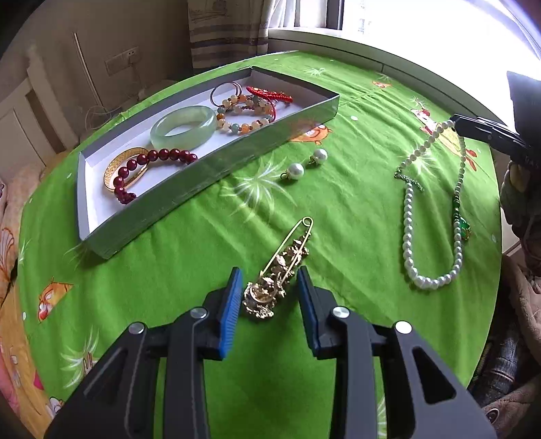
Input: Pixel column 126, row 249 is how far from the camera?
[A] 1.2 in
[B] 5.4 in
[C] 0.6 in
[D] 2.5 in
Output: [B] 5.4 in
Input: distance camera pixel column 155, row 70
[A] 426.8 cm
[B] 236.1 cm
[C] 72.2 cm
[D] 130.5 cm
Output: [C] 72.2 cm
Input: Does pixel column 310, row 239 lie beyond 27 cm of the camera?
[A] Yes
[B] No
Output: [B] No
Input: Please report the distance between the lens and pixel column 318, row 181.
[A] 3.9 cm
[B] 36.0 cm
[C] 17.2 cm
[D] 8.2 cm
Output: [C] 17.2 cm
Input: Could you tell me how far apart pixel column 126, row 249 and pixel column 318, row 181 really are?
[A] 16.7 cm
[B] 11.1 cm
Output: [A] 16.7 cm
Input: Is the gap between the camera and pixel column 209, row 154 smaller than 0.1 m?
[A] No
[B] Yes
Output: [A] No
